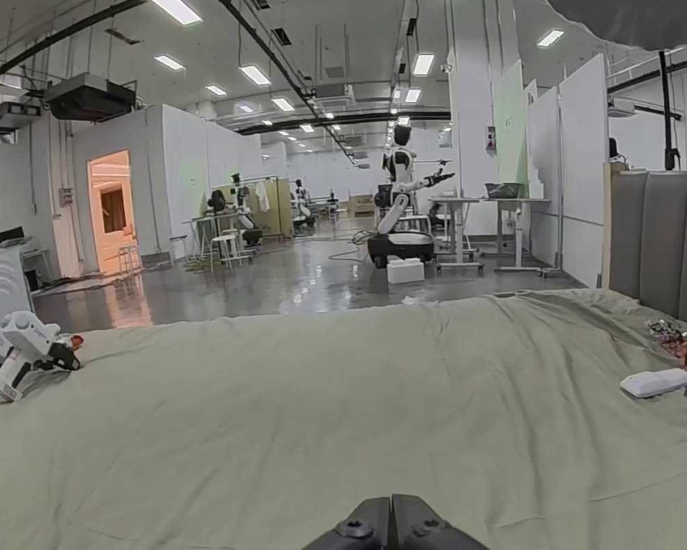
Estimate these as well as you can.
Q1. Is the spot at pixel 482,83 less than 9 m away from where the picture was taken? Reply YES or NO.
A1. YES.

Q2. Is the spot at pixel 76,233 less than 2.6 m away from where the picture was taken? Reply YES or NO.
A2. NO.

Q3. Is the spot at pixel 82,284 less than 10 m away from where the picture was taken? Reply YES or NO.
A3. YES.

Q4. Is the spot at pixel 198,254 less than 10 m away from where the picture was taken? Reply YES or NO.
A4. YES.

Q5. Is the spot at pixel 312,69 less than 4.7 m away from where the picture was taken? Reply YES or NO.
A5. NO.

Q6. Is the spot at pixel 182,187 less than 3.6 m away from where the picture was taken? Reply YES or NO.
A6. NO.

